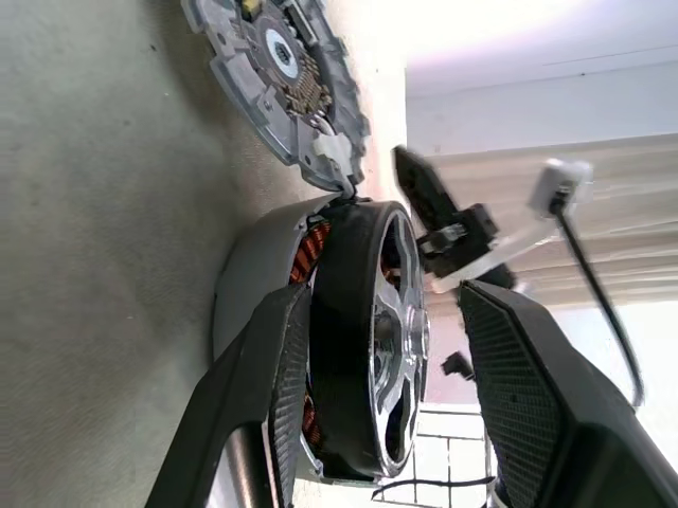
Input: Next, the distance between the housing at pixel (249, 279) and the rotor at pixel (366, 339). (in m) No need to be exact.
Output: 0.04
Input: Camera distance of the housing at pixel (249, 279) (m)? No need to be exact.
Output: 0.12
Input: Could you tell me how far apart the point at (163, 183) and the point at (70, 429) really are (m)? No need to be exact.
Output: 0.05
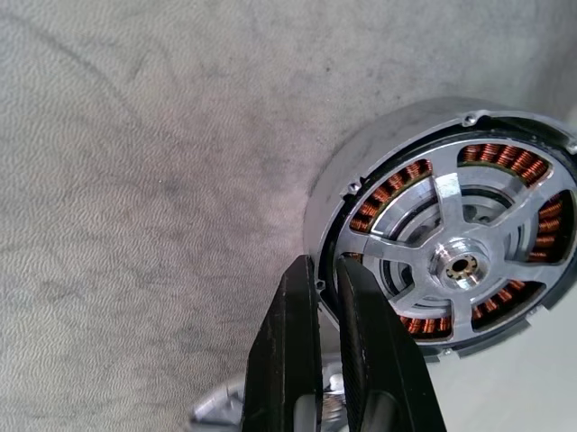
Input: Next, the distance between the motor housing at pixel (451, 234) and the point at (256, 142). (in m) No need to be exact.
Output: 0.06
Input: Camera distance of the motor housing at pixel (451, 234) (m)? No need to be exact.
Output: 0.10
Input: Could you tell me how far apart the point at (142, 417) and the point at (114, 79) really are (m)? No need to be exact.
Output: 0.12
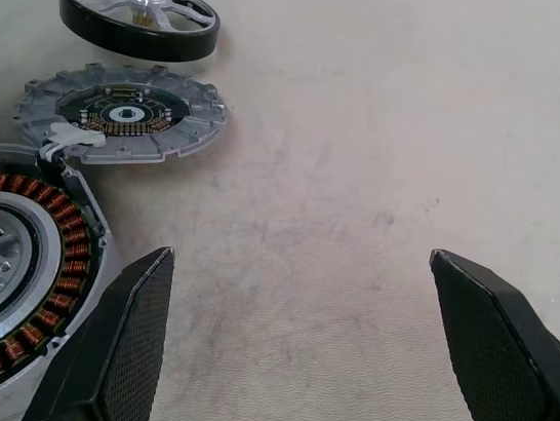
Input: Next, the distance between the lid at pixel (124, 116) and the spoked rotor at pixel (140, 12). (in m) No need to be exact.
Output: 0.06
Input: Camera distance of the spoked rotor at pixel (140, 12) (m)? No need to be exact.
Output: 0.20
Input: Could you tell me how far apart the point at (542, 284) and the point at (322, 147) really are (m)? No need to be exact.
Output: 0.11
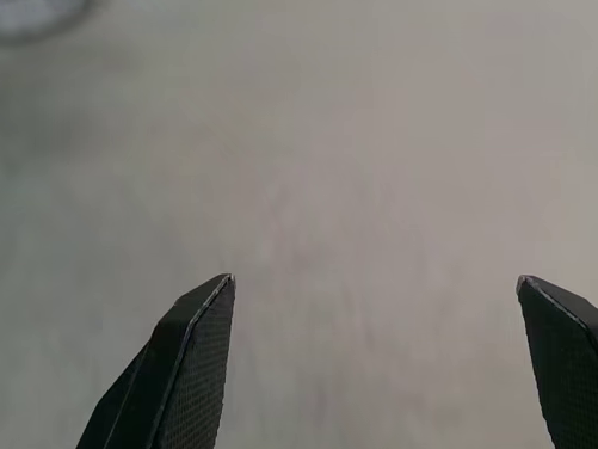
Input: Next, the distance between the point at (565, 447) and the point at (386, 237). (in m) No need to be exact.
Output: 0.14
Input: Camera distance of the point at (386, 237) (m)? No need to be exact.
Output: 0.21
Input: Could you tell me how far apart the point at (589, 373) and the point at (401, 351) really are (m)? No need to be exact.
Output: 0.11
